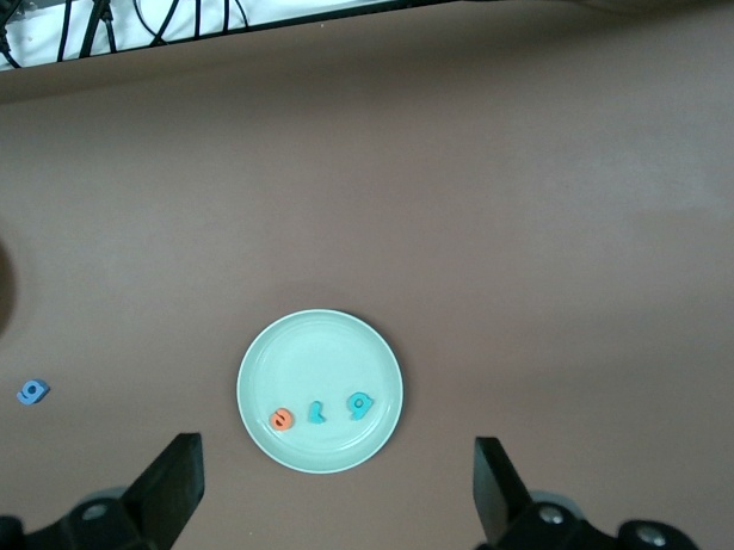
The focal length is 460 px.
Range to the green plate @ x=316, y=347 (mm)?
=> In camera coordinates, the green plate @ x=316, y=347 has a depth of 570 millimetres.
How far does the spot at pixel x=717, y=277 lie from the point of view of this shot (mm)?
=> The depth of the spot at pixel x=717, y=277 is 552 millimetres.
What's the 3D distance the green plate @ x=316, y=347 to the spot at pixel x=30, y=81 (mm)?
=> The segment joining the green plate @ x=316, y=347 and the spot at pixel x=30, y=81 has a length of 491 millimetres.
Estimate the distance from the camera to the spot at pixel x=550, y=198. Give it in mm.
=> Looking through the camera, the spot at pixel x=550, y=198 is about 559 millimetres away.
